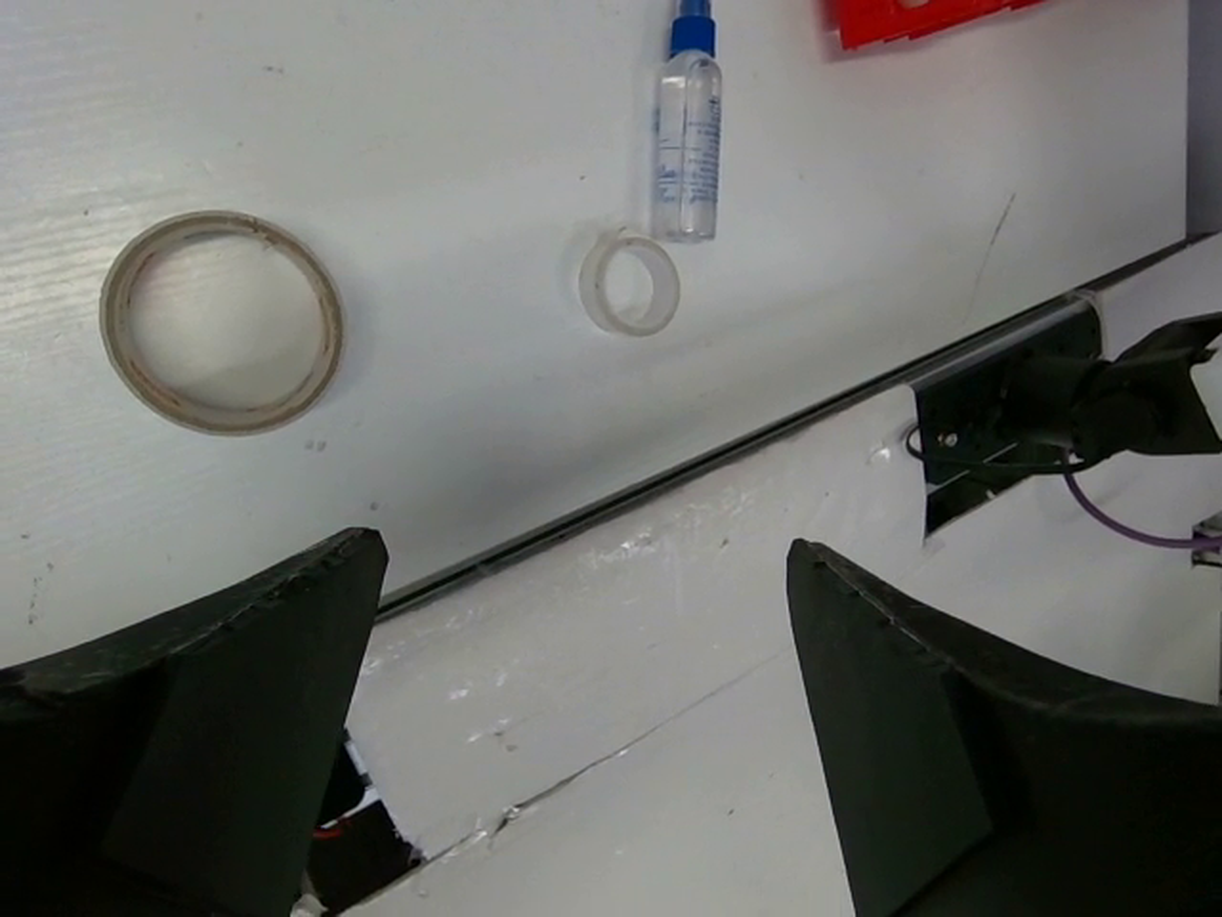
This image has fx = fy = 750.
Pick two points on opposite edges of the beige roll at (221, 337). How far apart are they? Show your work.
True span: about 9.1 cm
Edges: (221, 211), (221, 434)
Apparent span = 434 - 211 = 223 px
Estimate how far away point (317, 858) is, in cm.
38.7
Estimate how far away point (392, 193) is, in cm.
34.1
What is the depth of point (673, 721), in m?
0.482
